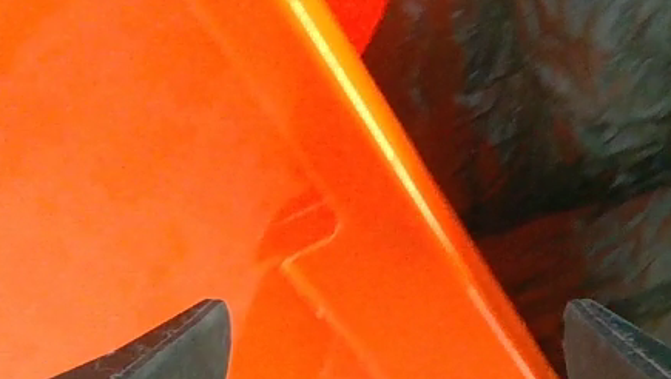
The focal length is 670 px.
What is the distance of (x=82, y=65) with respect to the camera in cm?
16.1

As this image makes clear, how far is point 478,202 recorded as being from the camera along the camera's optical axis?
0.19 metres

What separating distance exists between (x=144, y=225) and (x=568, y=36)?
0.12 m

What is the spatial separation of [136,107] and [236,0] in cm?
4.5

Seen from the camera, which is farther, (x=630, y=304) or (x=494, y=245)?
(x=494, y=245)

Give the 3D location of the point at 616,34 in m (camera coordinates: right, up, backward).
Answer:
(0.071, 0.039, -0.162)

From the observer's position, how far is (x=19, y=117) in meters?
0.17

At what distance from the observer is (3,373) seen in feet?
0.74

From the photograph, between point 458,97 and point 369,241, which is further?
point 458,97

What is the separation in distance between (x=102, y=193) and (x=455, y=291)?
9.4cm

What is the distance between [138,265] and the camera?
187mm

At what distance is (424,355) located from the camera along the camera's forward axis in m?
0.17

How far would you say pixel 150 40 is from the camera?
0.499ft

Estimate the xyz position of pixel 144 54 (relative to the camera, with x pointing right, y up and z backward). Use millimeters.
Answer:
(-42, 30, -154)

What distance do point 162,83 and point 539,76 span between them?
9.4 cm

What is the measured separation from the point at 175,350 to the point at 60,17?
8.4 centimetres

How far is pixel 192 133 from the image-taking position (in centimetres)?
16.1

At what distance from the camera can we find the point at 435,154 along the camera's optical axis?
0.20 meters

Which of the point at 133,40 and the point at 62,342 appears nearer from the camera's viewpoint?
the point at 133,40

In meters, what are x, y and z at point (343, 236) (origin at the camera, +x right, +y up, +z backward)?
(0.002, -0.011, -0.156)

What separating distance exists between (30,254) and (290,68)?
0.349ft

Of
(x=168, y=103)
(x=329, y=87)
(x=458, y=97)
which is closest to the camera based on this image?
(x=329, y=87)

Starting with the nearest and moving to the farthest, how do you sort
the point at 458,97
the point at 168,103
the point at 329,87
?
the point at 329,87 → the point at 168,103 → the point at 458,97
